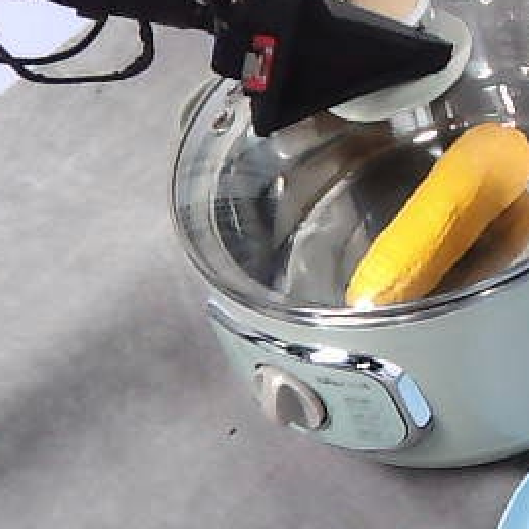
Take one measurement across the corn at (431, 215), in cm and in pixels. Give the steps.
True span ~ 3.8 cm
Edges: (411, 197), (466, 248)
Apparent span = sqrt((466 - 411)**2 + (248 - 197)**2) = 75 px
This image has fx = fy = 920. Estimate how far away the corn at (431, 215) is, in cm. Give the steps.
Depth = focal length * true span / apparent span = 920 * 3.8 / 75 = 46.6 cm
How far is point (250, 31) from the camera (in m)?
0.365
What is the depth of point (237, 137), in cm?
47.7
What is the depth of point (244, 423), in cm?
53.5
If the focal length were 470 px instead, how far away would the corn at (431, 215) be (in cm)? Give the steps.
Depth = focal length * true span / apparent span = 470 * 3.8 / 75 = 23.8 cm
